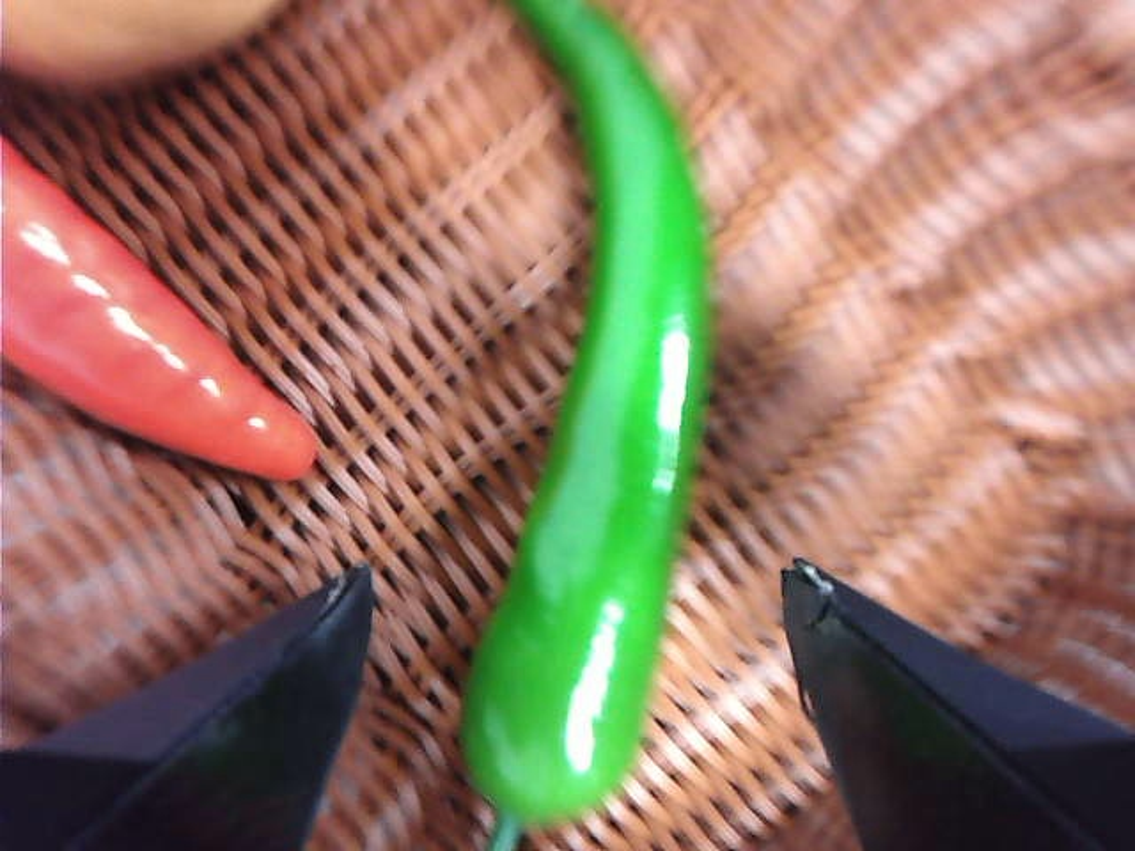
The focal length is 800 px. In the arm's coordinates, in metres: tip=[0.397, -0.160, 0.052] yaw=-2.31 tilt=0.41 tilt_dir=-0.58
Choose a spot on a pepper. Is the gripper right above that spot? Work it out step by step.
Pepper: at (603, 461)
Going straight down, the gripper lands at: (582, 584)
Gap right in the picture: about 0.004 m
Gap up in the picture: about 0.021 m
Picture right, in the arm's axes = (cos(yaw), sin(yaw)) = (cos(-2.31), sin(-2.31)) = (-0.674, -0.739)
Picture up, in the arm's axes = (-sin(yaw), cos(yaw)) = (0.739, -0.674)
Move = gap right * picture right + gap up * picture up = 0.004 * (-0.674, -0.739) + 0.021 * (0.739, -0.674) = (0.013, -0.017) m
New position = tip + move = (0.397, -0.160) + (0.013, -0.017) = (0.410, -0.177) m
Length of the move = sqrt(0.013^2 + (-0.017)^2) = 0.021 m
Lined up (within 0.02 m)? 0.021 >= 0.02, so no
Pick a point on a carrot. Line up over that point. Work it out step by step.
Carrot: at (123, 337)
Going straight down, the gripper lands at: (582, 584)
Gap right in the picture: about -0.083 m
Gap up in the picture: about 0.043 m
Picture right, in the arm's axes = (cos(yaw), sin(yaw)) = (cos(-2.31), sin(-2.31)) = (-0.674, -0.739)
Picture up, in the arm's axes = (-sin(yaw), cos(yaw)) = (0.739, -0.674)
Move = gap right * picture right + gap up * picture up = -0.083 * (-0.674, -0.739) + 0.043 * (0.739, -0.674) = (0.088, 0.032) m
New position = tip + move = (0.397, -0.160) + (0.088, 0.032) = (0.485, -0.128) m
Length of the move = sqrt(0.088^2 + 0.032^2) = 0.094 m
Lined up before the move (within 0.02 m)? 0.094 >= 0.02, so no
